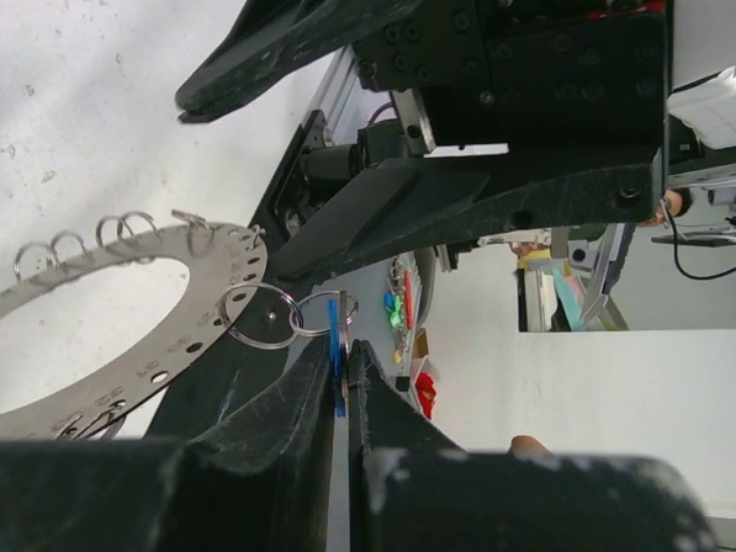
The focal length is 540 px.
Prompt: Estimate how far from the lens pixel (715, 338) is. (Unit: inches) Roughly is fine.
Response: 106 in

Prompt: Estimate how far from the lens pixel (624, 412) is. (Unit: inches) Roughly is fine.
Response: 99 in

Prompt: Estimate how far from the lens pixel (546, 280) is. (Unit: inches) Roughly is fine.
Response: 121 in

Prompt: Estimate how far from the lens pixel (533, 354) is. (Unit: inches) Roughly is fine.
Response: 110 in

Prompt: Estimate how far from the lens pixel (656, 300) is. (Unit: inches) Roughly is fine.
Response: 113 in

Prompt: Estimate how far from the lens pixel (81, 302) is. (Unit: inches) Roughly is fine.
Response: 12 in

